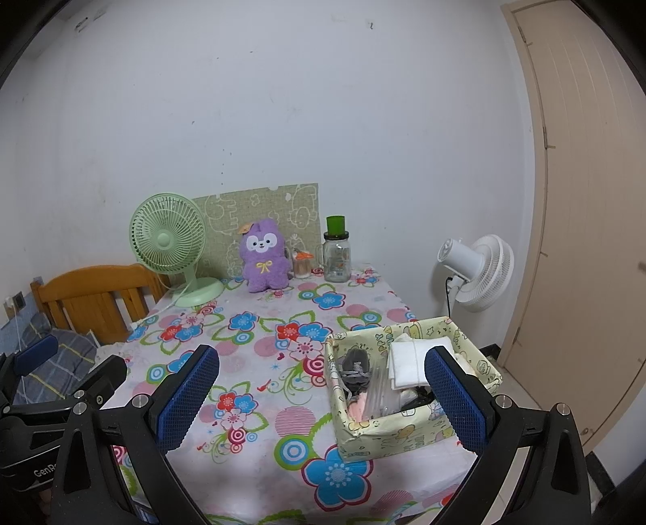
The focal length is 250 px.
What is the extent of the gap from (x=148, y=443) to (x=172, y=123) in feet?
2.914

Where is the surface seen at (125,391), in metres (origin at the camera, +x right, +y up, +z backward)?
(-0.378, -0.221, -0.331)

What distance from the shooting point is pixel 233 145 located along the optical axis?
66.6 cm

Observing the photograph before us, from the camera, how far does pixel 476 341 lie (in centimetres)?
117.6

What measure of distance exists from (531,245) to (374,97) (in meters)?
1.000

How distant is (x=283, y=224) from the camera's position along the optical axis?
0.790 metres

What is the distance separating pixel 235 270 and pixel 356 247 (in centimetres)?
42.5

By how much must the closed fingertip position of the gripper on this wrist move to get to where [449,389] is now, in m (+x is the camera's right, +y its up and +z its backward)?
(0.050, -0.009, 0.046)

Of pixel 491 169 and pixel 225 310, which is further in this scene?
pixel 491 169

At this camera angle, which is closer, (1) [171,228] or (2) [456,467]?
(2) [456,467]

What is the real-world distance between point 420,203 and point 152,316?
3.128 feet

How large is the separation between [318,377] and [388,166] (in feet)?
2.256

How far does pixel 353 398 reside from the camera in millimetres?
305

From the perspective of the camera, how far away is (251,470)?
9.20 inches

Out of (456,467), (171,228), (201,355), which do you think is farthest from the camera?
(171,228)

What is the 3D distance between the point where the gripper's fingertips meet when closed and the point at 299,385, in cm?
28.8

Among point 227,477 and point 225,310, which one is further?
point 225,310

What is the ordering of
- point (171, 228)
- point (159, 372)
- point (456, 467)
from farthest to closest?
point (171, 228) > point (159, 372) > point (456, 467)

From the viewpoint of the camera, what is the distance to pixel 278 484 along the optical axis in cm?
21.7

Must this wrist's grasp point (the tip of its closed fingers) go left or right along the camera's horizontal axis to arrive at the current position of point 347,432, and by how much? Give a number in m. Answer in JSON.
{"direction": "right", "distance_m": 0.024}

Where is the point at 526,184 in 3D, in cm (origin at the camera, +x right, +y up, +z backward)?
(99.0, 44.4, -83.2)

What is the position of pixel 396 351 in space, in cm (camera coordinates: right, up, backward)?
(9.8, -9.6, -30.2)

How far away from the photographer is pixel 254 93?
60.4 cm

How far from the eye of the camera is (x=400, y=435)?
0.207 meters

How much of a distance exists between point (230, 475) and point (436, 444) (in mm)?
267

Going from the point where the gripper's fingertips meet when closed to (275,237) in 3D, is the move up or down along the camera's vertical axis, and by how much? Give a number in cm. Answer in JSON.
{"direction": "up", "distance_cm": 15.4}

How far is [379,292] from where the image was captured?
0.661 m
